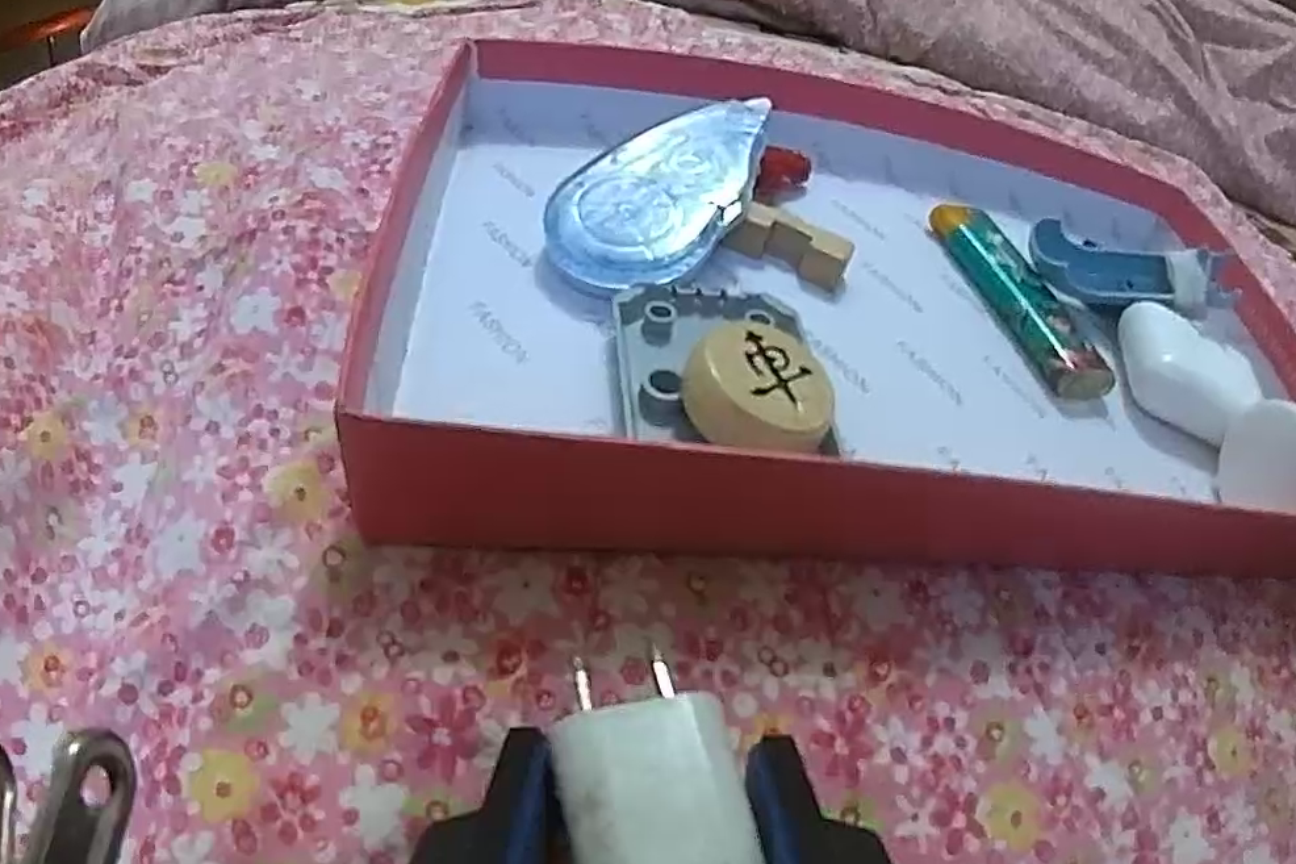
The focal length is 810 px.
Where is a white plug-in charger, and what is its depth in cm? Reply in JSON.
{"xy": [649, 780], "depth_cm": 10.2}
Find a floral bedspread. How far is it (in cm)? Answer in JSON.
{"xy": [87, 293], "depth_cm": 17.1}
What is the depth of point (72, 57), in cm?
104.2
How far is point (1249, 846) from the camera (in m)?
0.13
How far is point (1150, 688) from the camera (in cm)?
14.9
